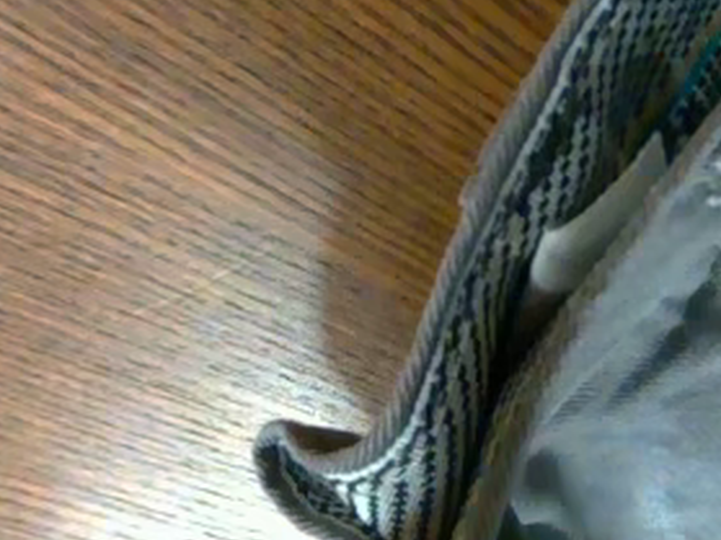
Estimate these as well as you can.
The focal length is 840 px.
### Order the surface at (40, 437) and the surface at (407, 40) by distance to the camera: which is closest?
the surface at (407, 40)

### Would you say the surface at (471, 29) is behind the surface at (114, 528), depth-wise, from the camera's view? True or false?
false

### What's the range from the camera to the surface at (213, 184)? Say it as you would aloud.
four inches

